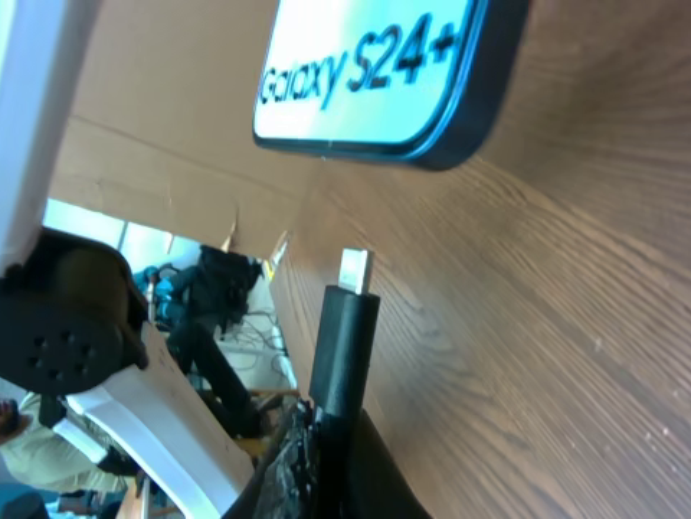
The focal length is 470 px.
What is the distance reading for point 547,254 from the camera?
37.5 cm

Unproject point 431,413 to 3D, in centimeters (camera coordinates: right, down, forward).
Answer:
(8.1, 14.5, 44.5)

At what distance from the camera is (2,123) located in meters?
0.216

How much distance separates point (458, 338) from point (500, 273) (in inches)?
2.86

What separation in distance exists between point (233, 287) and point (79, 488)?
1923 millimetres

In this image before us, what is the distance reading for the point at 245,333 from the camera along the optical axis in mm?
3234

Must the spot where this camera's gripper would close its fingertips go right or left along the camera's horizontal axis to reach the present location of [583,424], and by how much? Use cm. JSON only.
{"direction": "right", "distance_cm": 16.2}

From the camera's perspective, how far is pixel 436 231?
0.509 meters

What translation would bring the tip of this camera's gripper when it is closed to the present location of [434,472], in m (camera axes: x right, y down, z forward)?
(0.081, 0.157, 0.327)

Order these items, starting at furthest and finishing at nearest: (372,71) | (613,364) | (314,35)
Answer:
(613,364)
(314,35)
(372,71)

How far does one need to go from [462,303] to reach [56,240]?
0.336 m

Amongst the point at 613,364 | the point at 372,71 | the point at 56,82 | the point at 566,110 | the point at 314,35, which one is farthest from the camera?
the point at 566,110

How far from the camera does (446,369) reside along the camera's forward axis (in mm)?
440

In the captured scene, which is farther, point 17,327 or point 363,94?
point 17,327

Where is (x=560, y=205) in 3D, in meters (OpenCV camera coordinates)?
(0.173, -0.044, 0.377)

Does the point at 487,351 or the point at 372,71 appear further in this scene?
the point at 487,351

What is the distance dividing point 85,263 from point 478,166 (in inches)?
14.33

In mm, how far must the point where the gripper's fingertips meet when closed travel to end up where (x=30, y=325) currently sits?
226

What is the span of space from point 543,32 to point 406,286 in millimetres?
288

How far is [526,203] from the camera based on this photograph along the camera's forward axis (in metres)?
0.408

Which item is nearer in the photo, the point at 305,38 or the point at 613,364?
the point at 305,38

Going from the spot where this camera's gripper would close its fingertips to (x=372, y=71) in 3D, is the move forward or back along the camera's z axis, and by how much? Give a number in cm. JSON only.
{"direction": "back", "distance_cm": 2.7}

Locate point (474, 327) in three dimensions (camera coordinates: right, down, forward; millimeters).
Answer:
(116, 62, 424)

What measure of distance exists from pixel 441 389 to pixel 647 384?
0.612 ft

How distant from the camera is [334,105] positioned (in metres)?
0.076

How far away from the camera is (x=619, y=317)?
0.312 m

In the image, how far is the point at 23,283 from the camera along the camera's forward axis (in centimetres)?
24.7
